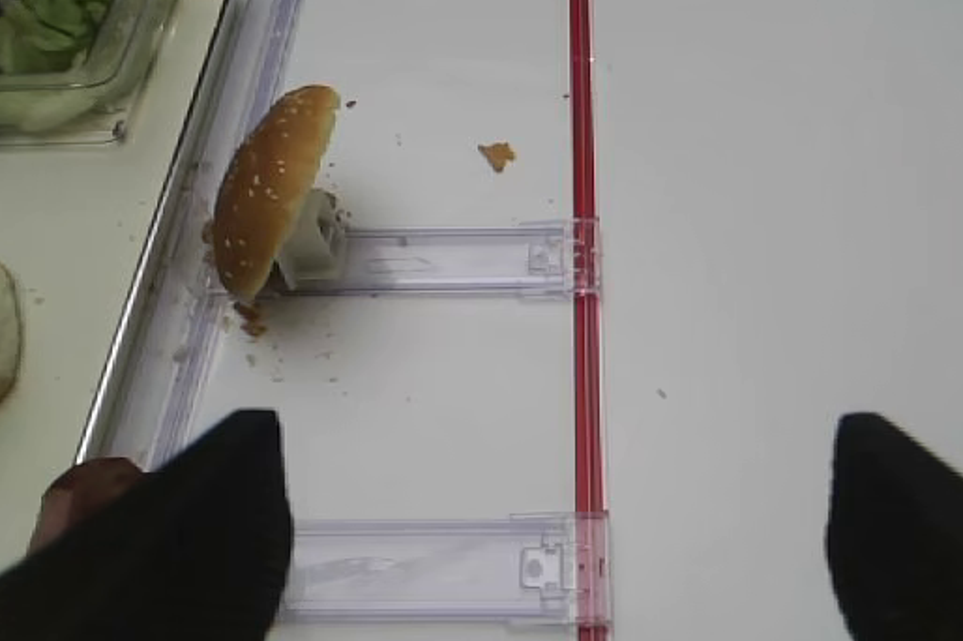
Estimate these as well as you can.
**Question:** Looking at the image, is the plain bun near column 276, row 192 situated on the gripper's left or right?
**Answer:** In this image, the plain bun near column 276, row 192 sits on the gripper's left.

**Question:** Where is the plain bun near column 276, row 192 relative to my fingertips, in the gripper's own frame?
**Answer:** The hand-frame displacement from the fingertips to the plain bun near column 276, row 192 is 10.2 centimeters left, 3.6 centimeters down and 21.8 centimeters forward.

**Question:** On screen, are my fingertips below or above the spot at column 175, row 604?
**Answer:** The fingertips appear above the spot at column 175, row 604 in the image.

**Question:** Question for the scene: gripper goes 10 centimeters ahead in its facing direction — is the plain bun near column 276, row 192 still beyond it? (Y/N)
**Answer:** Y

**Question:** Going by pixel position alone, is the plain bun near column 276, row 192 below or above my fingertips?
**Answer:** The plain bun near column 276, row 192 appears above the fingertips in the photo.

